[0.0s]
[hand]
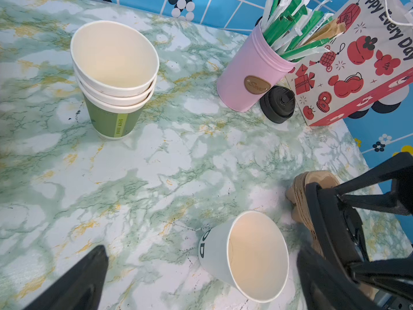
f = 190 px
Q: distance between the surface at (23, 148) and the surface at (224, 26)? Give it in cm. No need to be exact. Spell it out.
sixty centimetres
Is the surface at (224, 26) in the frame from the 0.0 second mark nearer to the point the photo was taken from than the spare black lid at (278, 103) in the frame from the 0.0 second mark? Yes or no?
no
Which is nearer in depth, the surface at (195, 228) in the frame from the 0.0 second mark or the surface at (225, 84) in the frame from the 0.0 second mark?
the surface at (195, 228) in the frame from the 0.0 second mark
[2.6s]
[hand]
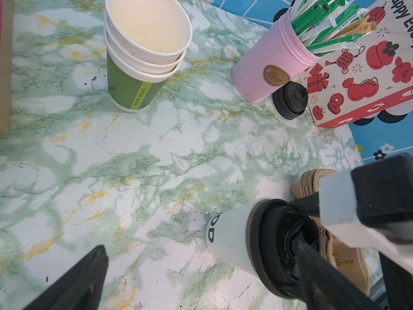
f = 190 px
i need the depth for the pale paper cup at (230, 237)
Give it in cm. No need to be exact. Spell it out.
twenty-four centimetres
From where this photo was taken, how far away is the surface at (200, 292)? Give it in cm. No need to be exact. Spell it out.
twenty-eight centimetres
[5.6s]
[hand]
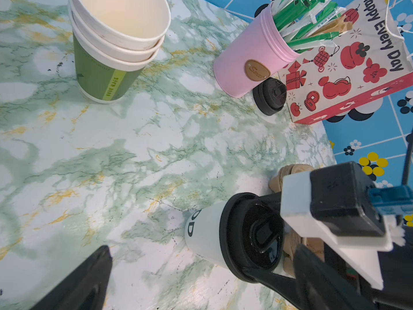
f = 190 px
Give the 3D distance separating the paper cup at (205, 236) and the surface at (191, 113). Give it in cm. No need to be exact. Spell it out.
twenty-one centimetres
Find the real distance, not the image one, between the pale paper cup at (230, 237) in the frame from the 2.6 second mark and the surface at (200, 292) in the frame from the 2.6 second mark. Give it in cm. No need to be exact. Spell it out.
ten centimetres
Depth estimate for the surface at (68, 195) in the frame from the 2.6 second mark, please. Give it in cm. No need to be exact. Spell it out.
twenty-three centimetres
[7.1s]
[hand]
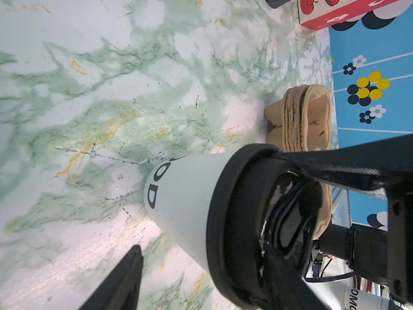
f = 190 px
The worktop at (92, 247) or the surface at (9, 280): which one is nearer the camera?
the surface at (9, 280)
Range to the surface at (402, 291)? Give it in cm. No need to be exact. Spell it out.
twelve centimetres
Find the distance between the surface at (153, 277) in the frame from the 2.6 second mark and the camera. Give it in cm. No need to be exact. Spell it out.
twenty-six centimetres
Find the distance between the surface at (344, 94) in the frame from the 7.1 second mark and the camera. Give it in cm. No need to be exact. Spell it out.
sixty-three centimetres
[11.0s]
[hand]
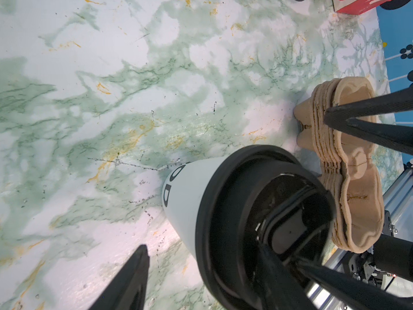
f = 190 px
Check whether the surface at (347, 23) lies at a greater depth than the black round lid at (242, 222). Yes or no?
yes
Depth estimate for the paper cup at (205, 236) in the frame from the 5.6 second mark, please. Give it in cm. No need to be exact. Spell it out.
twenty-four centimetres
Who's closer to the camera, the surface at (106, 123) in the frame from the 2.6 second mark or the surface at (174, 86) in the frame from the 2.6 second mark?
the surface at (106, 123) in the frame from the 2.6 second mark
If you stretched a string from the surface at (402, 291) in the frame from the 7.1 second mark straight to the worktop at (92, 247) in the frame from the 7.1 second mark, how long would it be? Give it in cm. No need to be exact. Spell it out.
twenty centimetres
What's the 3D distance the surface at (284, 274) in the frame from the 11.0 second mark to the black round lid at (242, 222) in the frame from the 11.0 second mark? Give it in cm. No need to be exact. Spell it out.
two centimetres
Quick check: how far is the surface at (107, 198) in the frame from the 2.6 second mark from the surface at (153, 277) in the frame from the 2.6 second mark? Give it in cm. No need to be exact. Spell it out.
eleven centimetres
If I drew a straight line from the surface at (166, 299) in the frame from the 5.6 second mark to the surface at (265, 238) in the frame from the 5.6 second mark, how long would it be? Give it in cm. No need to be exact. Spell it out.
fifteen centimetres
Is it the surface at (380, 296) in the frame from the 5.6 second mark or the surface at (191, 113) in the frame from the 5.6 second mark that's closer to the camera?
the surface at (380, 296) in the frame from the 5.6 second mark
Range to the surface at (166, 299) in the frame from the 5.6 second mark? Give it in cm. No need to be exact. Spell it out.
twenty-six centimetres
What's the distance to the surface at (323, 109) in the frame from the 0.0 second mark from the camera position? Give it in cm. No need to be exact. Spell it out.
fifty-four centimetres
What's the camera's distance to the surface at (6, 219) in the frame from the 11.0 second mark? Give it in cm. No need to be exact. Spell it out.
thirteen centimetres
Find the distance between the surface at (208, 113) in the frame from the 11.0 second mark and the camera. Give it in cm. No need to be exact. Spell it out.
twenty-two centimetres
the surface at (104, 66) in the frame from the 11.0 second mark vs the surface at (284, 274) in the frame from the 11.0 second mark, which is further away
the surface at (104, 66) in the frame from the 11.0 second mark
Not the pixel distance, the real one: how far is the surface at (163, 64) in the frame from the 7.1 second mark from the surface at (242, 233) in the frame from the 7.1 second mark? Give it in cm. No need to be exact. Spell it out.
sixteen centimetres
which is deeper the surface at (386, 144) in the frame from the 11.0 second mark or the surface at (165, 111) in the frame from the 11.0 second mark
the surface at (165, 111) in the frame from the 11.0 second mark
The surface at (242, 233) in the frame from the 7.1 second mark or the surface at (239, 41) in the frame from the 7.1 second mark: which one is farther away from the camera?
the surface at (239, 41) in the frame from the 7.1 second mark
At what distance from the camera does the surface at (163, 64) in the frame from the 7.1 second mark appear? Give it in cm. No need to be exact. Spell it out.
nineteen centimetres
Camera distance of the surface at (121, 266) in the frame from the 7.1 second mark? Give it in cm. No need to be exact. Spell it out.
eight centimetres
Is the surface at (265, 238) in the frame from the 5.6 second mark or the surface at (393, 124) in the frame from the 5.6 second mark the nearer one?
the surface at (265, 238) in the frame from the 5.6 second mark
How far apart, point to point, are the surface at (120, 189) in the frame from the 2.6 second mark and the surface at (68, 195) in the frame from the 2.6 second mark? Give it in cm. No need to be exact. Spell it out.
six centimetres
